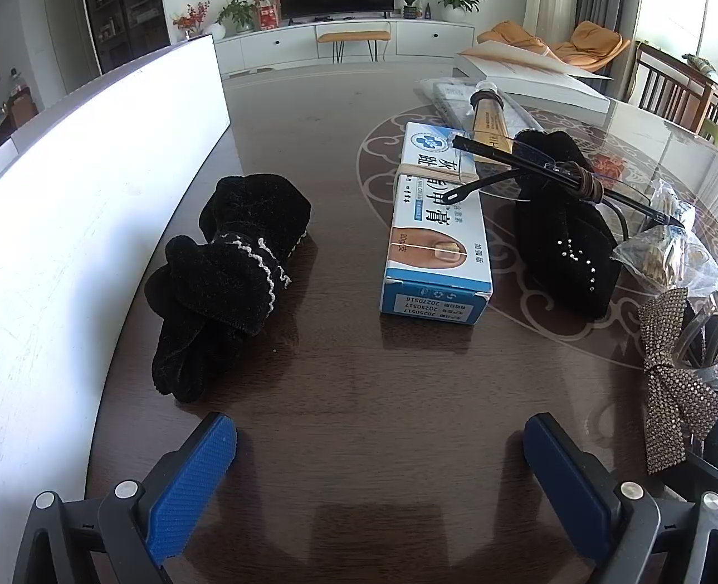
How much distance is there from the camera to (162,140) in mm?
184

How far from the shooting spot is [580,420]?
108 millimetres

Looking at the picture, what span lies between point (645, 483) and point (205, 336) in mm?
184

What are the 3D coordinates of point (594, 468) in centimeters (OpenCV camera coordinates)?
(6.1, 4.5, 6.5)

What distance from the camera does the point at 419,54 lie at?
2.246 metres

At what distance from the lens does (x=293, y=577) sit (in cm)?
8.1

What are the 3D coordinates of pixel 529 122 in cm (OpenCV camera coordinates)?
(15.4, -16.0, 26.2)

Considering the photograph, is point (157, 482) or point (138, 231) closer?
point (157, 482)

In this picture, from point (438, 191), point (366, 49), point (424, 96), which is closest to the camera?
point (438, 191)

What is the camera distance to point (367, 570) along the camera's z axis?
82mm

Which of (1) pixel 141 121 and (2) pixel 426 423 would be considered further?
(1) pixel 141 121

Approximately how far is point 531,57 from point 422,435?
53.8cm

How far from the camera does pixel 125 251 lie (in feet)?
0.501

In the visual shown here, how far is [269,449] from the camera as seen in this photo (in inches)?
4.35

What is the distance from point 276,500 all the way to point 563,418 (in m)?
0.111

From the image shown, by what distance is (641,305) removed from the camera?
141mm

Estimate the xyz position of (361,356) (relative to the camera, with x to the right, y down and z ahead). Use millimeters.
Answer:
(1, 25, 134)

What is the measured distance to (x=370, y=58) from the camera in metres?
2.250

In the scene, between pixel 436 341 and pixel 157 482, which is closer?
pixel 157 482

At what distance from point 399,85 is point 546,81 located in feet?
0.678

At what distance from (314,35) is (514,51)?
2491 mm

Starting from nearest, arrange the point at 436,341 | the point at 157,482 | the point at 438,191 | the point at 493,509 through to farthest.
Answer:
1. the point at 157,482
2. the point at 493,509
3. the point at 436,341
4. the point at 438,191

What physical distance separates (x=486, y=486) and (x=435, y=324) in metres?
0.069
